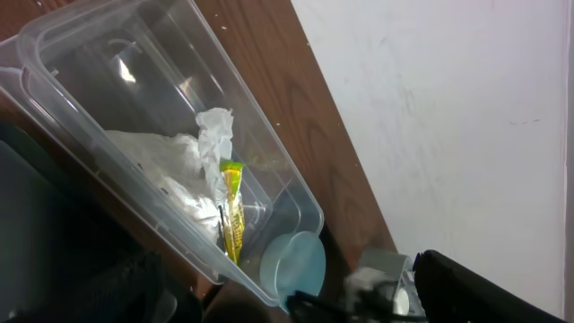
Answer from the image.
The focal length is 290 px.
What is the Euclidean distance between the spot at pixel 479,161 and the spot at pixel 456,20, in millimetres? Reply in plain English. It comes to 258 millimeters.
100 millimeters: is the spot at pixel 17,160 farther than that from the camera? yes
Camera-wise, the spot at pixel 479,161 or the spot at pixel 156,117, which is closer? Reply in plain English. The spot at pixel 156,117 is nearer the lens.
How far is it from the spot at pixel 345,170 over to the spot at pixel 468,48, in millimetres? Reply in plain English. Roughly 307 millimeters.
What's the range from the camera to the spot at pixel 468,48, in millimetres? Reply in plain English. 424 millimeters, roughly.
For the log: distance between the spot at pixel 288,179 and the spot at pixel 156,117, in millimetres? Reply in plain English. That's roughly 167 millimeters.
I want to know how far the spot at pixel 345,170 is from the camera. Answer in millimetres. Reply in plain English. I'd estimate 625 millimeters.
